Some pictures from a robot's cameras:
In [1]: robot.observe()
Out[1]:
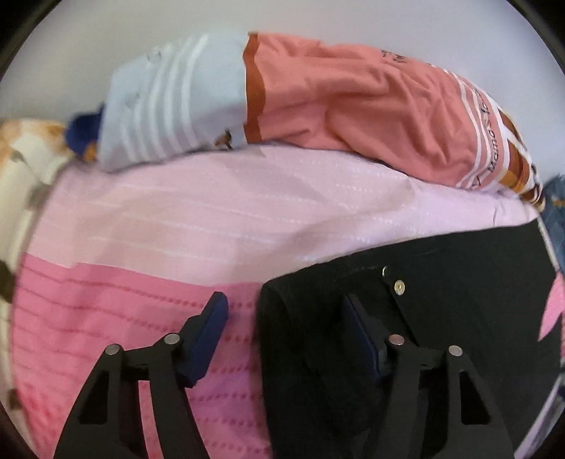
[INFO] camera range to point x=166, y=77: 11.0 cm
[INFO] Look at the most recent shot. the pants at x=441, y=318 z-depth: 11.5 cm
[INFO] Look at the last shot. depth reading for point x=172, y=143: 13.7 cm
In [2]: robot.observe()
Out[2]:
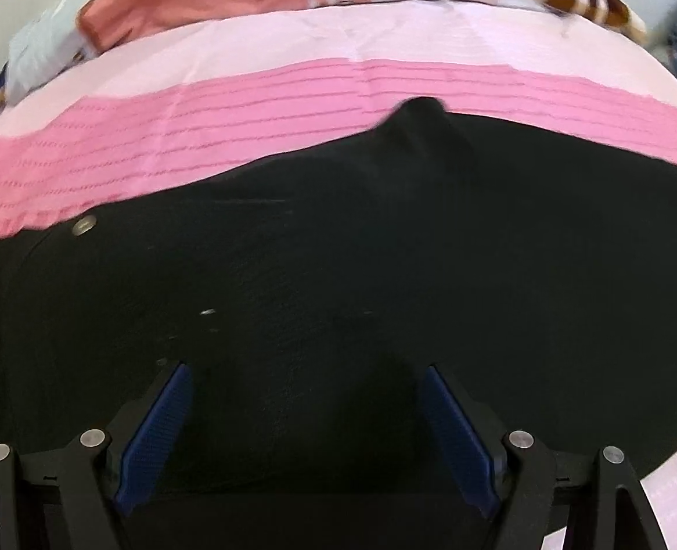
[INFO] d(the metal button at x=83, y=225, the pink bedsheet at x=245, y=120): 14.1 cm
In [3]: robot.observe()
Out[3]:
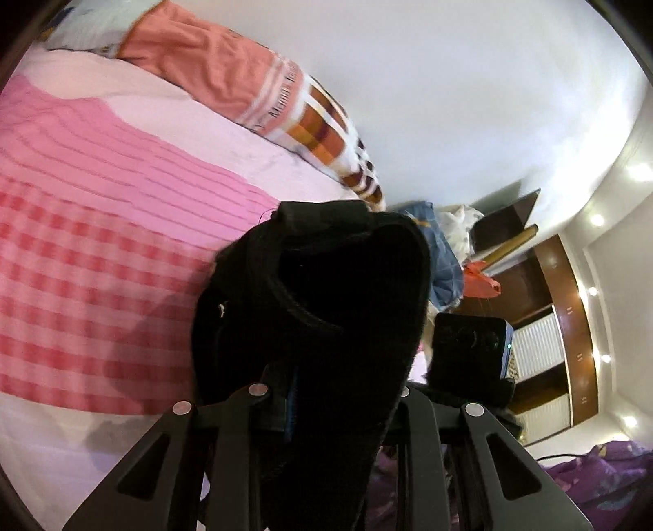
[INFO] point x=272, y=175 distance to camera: 40.9 cm
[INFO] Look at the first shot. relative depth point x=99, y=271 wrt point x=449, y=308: -2.5 cm
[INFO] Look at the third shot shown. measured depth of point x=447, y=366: 22.5 cm
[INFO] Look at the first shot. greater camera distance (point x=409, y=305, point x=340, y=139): point x=340, y=139
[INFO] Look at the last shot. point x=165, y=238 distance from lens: 20.2 cm
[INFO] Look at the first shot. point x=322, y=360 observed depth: 9.3 cm
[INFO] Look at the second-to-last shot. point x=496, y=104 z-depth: 24.0 cm
